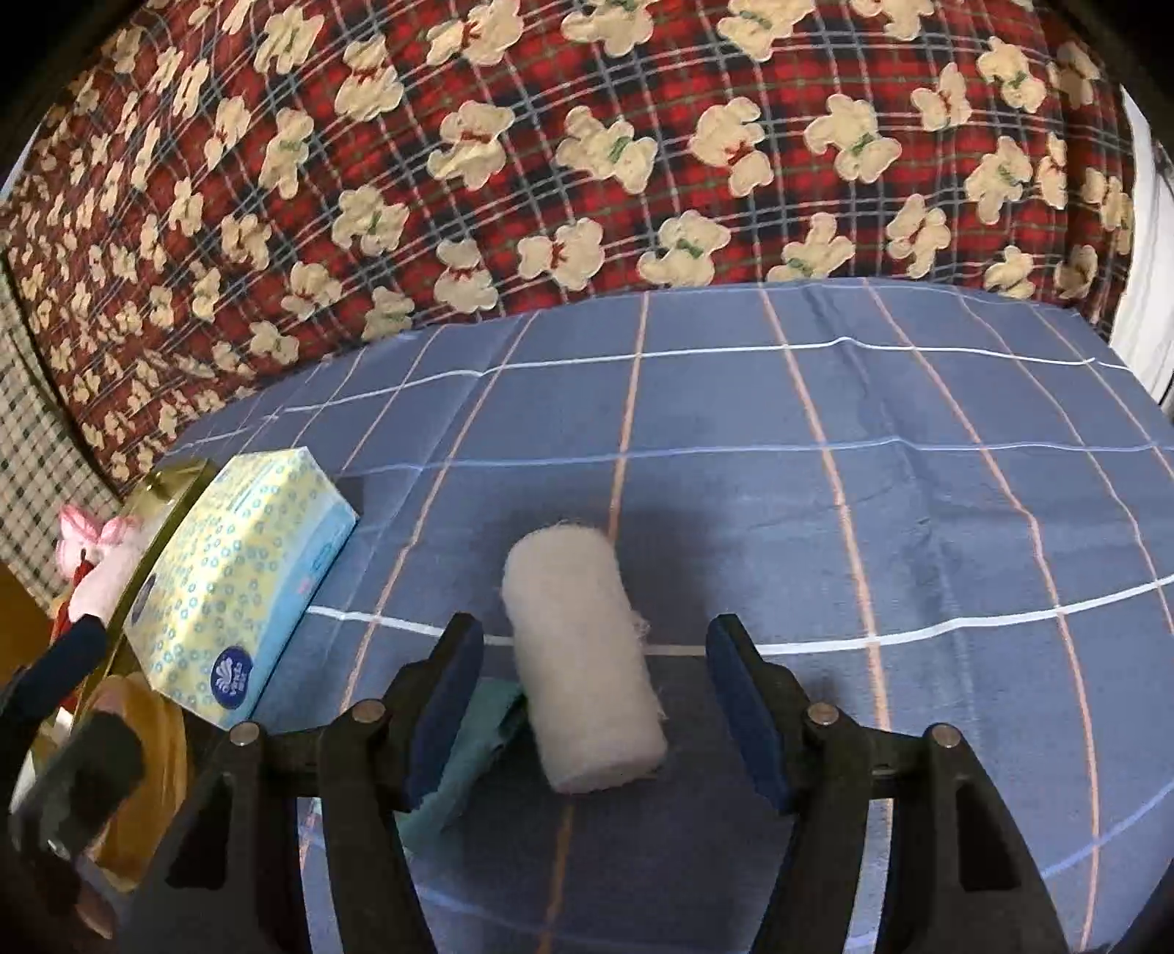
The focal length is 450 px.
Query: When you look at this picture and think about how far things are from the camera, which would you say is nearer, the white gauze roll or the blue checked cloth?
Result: The white gauze roll
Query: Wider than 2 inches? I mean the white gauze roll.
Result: No
